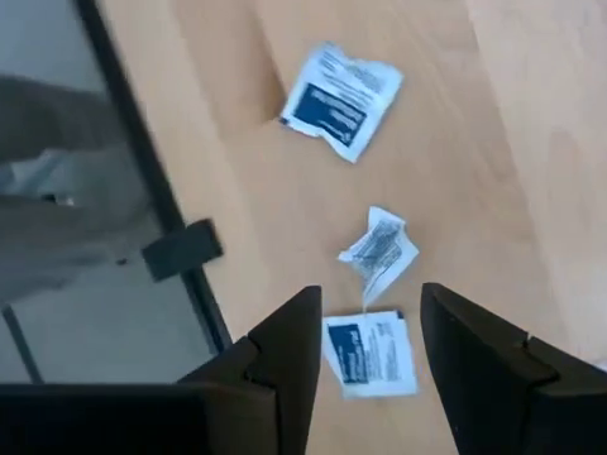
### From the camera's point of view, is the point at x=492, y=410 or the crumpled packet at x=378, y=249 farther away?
The crumpled packet at x=378, y=249.

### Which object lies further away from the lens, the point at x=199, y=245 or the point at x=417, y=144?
The point at x=199, y=245.

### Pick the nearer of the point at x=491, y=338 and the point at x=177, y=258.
The point at x=491, y=338.

